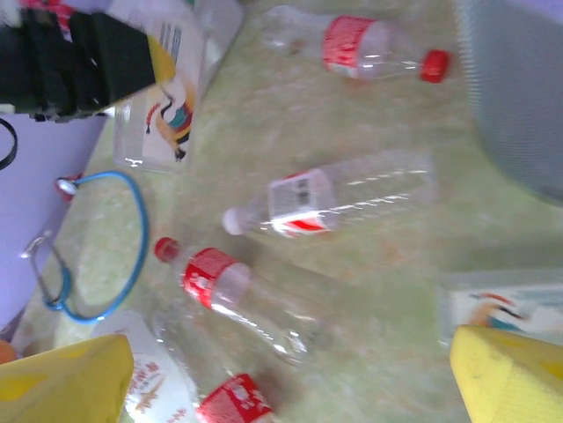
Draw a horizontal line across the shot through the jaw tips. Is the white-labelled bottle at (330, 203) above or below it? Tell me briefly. In the shot, the white-labelled bottle at (330, 203) is above the jaw tips.
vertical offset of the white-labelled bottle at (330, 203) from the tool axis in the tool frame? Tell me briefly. It's 6 cm down.
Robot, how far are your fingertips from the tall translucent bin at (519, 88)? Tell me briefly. Around 18 cm to the tall translucent bin at (519, 88).
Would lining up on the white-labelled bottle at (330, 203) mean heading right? Yes
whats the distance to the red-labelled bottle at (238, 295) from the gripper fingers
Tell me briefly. I'd put it at 28 cm.
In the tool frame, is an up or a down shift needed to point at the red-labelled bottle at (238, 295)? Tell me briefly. Move the gripper down.
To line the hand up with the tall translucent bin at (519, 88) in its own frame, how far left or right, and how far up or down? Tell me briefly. Move 12 cm right and 6 cm up.
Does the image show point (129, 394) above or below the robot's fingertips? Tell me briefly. Point (129, 394) appears below the robot's fingertips in the image.
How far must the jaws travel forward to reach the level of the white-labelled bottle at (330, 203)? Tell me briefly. 25 cm forward.
